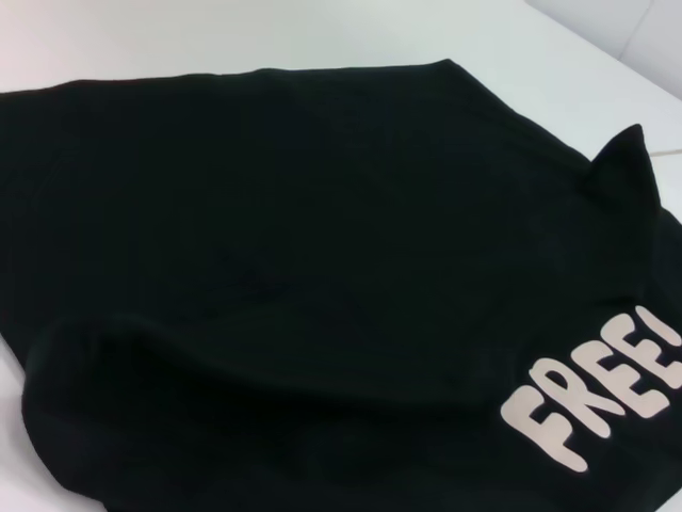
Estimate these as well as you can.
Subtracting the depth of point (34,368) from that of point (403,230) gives 15.7 centimeters.
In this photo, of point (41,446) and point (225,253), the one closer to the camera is point (41,446).
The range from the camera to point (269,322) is 31.1 centimeters.
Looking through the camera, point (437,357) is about 33.1 centimeters away.
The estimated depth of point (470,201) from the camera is 46.2 centimeters.
